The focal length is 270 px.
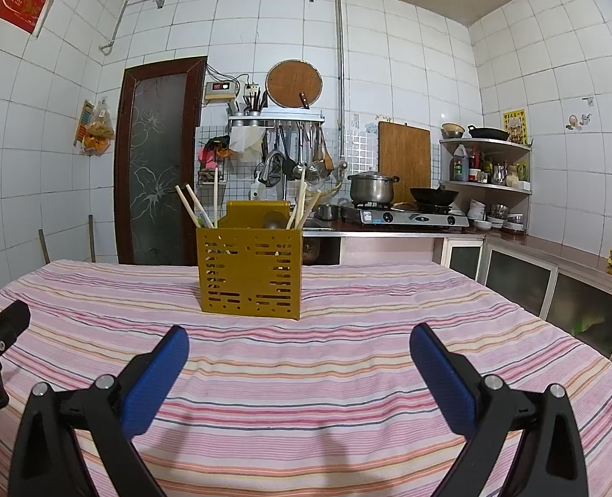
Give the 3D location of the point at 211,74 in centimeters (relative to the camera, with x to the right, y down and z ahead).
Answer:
(-62.4, -117.0, 145.2)

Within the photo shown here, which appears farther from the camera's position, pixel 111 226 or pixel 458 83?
pixel 458 83

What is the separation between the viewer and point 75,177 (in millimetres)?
1282

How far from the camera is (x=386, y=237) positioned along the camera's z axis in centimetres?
128.9

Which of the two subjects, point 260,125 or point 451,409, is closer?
point 451,409

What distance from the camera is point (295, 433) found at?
17.6cm

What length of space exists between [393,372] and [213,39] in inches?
82.61

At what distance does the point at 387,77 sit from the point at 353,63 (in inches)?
10.67

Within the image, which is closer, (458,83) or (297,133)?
(297,133)

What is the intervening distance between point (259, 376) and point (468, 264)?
1.509 m

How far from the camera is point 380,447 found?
0.159 metres

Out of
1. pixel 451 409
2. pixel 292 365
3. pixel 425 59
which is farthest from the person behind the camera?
pixel 425 59

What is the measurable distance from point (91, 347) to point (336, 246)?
1.102 meters

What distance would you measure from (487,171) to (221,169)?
6.228ft

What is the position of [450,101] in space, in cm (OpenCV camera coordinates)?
(120.3, -120.1, 173.9)

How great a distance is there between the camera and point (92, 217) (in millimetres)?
1520

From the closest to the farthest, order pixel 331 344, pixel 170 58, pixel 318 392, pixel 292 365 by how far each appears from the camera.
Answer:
pixel 318 392
pixel 292 365
pixel 331 344
pixel 170 58

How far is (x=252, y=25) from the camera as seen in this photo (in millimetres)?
1402

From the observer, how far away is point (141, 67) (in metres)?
1.344

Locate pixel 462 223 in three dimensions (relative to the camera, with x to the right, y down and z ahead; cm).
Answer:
(91.8, -14.3, 137.6)

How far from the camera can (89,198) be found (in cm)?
148.2

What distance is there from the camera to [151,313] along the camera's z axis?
1.165 ft

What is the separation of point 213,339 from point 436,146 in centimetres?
207.1
